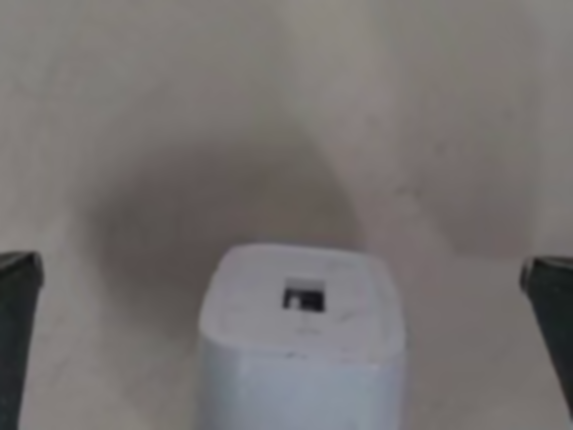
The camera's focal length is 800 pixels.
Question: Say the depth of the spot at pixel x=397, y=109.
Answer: 4.3in

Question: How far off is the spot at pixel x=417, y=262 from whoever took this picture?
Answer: 4.5in

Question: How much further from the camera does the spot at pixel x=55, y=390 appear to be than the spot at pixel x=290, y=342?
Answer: 1.4in

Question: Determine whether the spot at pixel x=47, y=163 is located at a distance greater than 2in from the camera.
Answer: Yep

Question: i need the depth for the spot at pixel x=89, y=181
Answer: 4.4in

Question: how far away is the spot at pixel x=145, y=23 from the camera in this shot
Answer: 4.2in

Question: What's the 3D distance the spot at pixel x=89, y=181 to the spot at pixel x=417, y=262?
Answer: 1.9in

